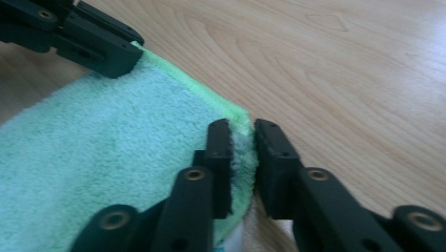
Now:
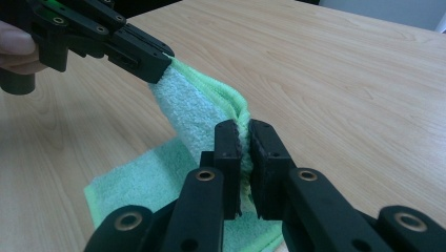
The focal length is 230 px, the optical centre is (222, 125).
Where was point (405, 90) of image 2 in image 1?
[398, 12]
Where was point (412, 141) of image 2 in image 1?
[410, 100]
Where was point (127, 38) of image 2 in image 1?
moved
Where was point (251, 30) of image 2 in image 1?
out of view
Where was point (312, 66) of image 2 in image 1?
out of view
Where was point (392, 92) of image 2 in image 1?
[378, 17]
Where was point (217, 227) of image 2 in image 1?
on the gripper
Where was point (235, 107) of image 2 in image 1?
moved
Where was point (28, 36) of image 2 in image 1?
out of view
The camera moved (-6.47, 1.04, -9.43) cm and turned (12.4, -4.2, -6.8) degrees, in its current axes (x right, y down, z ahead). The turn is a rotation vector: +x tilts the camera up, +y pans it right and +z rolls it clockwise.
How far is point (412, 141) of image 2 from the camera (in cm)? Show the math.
In image 1: (410, 100)
Lens distortion: small
Corrected for the turn = (410, 100) rotated by (-12.4, 4.2, 6.8) degrees = (441, 175)
Shift in y = 175 - 141 = 34 px
Pixels from centre = 175 - 125 = 50 px
Depth = (focal length * move down - pixels from centre * move ahead) / shift = (230 * 1.04 - 50 * (-9.43)) / 34 = (239.2 - (-471.5)) / 34 = 710.7 / 34 = 20.9 cm
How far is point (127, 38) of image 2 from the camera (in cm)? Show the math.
In image 1: it moved, so can't triangulate
Estimated depth ≈ 15.0 cm
